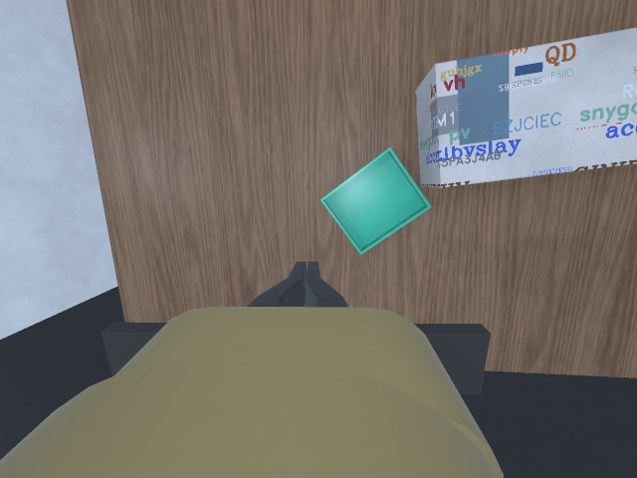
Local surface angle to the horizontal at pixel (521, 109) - 0°
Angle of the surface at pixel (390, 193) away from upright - 90°
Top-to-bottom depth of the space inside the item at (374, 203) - 0.011 m
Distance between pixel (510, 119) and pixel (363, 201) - 0.122 m
